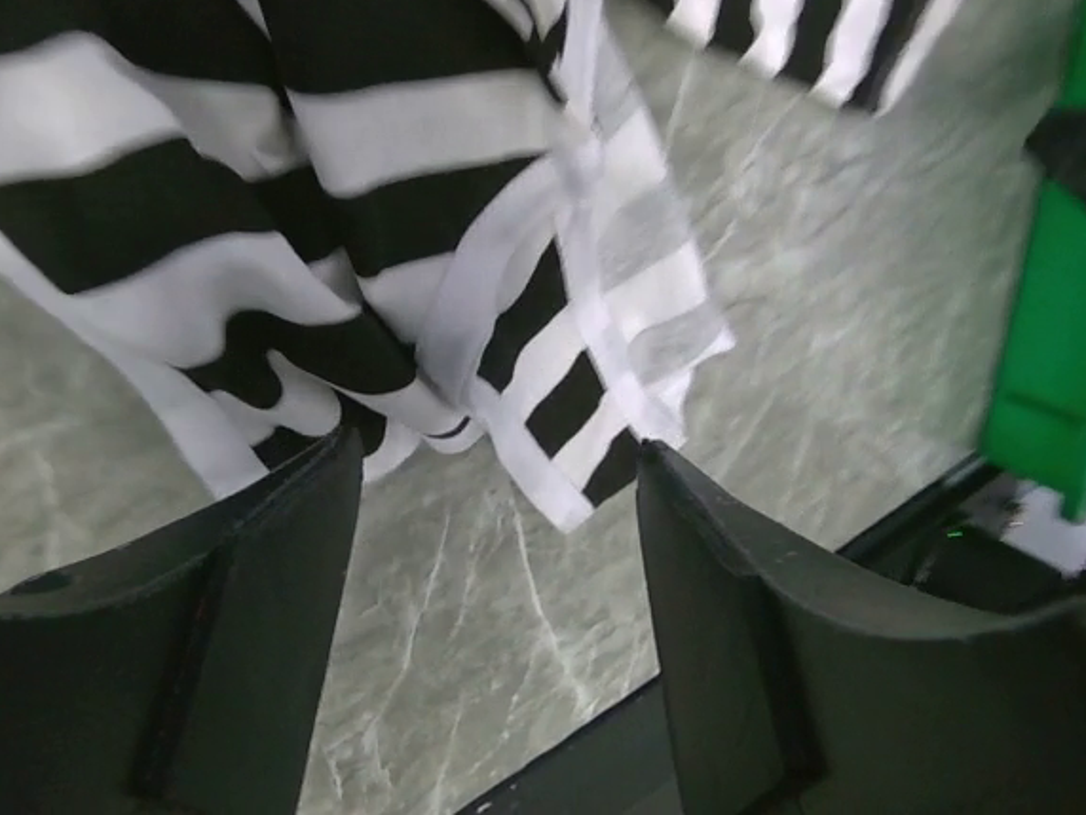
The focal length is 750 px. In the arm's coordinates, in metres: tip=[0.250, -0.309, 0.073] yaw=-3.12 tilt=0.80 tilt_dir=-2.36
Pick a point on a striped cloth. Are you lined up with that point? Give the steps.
Striped cloth: at (321, 160)
Spot straight below the gripper: (419, 399)
Error right in the picture ≈ -0.020 m
Error up in the picture ≈ 0.056 m
Picture right, in the arm's axes = (cos(yaw), sin(yaw)) = (cos(-3.12), sin(-3.12)) = (-1.000, -0.022)
Picture up, in the arm's axes = (-sin(yaw), cos(yaw)) = (0.022, -1.000)
Move = error right × picture right + error up × picture up = -0.020 × (-1.000, -0.022) + 0.056 × (0.022, -1.000) = (0.021, -0.056) m
Goal = tip + move = (0.250, -0.309) + (0.021, -0.056) = (0.271, -0.365) m
Length of the move = √(0.021² + (-0.056)²) = 0.060 m
Lined up (within 0.02 m)? 0.060 ≥ 0.02, so no
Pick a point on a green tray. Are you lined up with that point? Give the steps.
Green tray: at (1064, 411)
Spot straight below the gripper: (419, 399)
Error right in the picture ≈ 0.360 m
Error up in the picture ≈ -0.088 m
Picture right, in the arm's axes = (cos(yaw), sin(yaw)) = (cos(-3.12), sin(-3.12)) = (-1.000, -0.022)
Picture up, in the arm's axes = (-sin(yaw), cos(yaw)) = (0.022, -1.000)
Move = error right × picture right + error up × picture up = 0.360 × (-1.000, -0.022) + (-0.088) × (0.022, -1.000) = (-0.362, 0.080) m
Goal = tip + move = (0.250, -0.309) + (-0.362, 0.080) = (-0.112, -0.229) m
Length of the move = √((-0.362)² + 0.080²) = 0.371 m
Lined up (within 0.02 m)? 0.371 ≥ 0.02, so no
